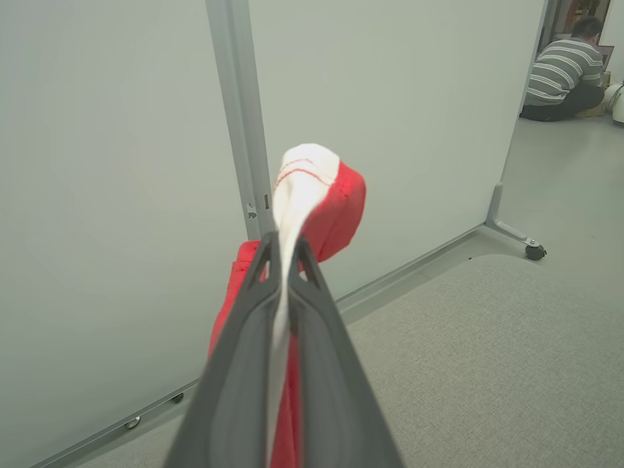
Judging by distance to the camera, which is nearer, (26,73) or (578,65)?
(26,73)

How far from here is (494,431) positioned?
15.57 inches

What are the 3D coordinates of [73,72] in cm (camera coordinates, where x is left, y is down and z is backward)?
(26.2, -17.9, -30.6)

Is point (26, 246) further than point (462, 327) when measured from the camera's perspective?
No

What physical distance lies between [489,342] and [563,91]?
2.19 metres

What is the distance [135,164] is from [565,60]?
2.52 metres

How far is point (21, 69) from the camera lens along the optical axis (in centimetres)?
27.9

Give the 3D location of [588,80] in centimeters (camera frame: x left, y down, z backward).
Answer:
(-168.8, -93.9, -199.0)

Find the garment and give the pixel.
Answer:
(338, 208)

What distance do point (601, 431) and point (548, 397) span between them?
66mm

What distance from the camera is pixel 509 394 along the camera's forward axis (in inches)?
17.41

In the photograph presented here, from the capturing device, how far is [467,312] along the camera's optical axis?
21.84 inches

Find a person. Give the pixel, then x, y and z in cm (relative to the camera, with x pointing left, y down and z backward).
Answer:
(567,77), at (-153.3, -94.0, -196.0)

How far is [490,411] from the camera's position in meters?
0.42

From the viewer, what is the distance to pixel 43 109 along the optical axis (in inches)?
11.95

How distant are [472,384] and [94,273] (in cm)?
54.2

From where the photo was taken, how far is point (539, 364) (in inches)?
19.08

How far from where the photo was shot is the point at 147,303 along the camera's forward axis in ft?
1.56

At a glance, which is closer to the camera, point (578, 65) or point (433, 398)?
point (433, 398)
